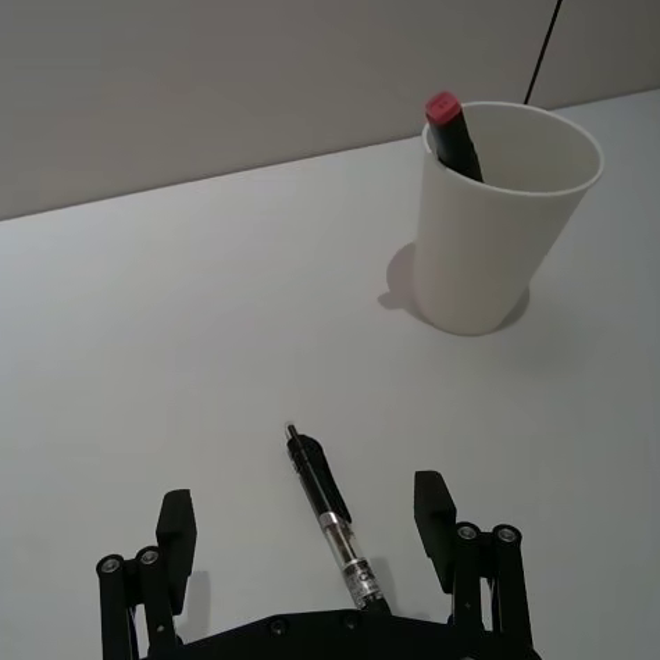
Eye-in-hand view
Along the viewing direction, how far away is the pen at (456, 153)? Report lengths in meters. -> Approx. 0.245 m.
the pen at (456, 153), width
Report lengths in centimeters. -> Approx. 1.4 cm.
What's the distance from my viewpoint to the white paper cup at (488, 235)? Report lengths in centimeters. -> Approx. 26.2 cm.
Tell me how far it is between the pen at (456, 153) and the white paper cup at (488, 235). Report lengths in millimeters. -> Approx. 43 mm.
